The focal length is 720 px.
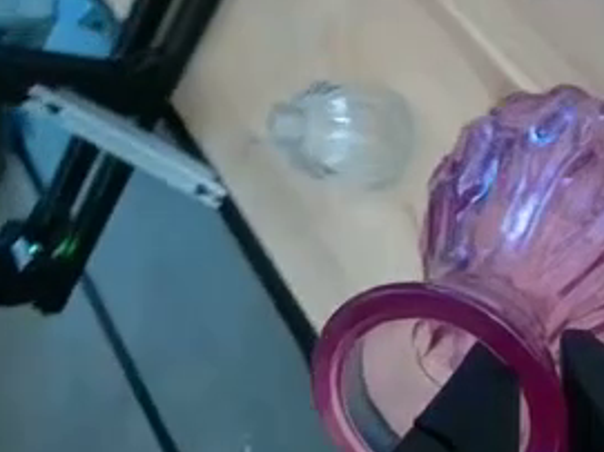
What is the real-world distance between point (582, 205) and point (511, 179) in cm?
1.4

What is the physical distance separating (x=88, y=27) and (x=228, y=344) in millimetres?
1441

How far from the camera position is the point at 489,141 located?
0.429ft

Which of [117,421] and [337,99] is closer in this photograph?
[337,99]

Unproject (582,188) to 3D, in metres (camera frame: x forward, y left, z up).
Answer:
(0.123, -0.050, 0.007)

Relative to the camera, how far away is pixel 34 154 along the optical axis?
2.896 m

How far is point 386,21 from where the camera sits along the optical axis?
46.6 centimetres

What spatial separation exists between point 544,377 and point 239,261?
0.506m

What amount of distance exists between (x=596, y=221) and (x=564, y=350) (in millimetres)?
36

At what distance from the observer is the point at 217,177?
23.83 inches

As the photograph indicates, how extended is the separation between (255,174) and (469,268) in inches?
18.03

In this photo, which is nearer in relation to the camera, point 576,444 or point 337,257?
point 576,444

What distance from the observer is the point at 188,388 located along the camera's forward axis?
7.058ft

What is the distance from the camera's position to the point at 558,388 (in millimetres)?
85

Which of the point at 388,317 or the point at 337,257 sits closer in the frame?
the point at 388,317

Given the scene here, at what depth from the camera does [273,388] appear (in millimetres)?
1872

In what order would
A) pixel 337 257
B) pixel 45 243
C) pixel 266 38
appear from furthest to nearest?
pixel 45 243 > pixel 266 38 > pixel 337 257

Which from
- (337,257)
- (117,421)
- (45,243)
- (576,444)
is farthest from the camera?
(117,421)

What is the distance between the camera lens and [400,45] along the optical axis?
0.458 m

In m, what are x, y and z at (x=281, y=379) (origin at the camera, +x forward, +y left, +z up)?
(1.848, 0.041, -0.383)

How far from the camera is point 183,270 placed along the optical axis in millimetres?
2160

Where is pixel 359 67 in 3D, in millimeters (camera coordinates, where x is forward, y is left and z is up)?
(484, -40, 104)

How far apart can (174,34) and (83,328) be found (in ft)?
7.020
